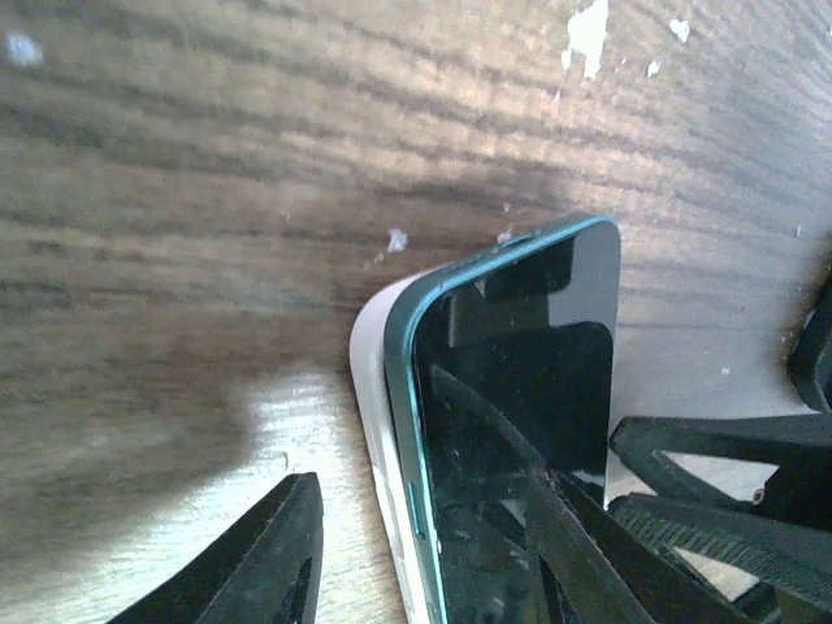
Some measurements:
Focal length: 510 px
The fingertips would draw level with the white plastic phone case at [368, 330] after a forward move of two centimetres.
The white plastic phone case at [368, 330] is positioned to the gripper's left.
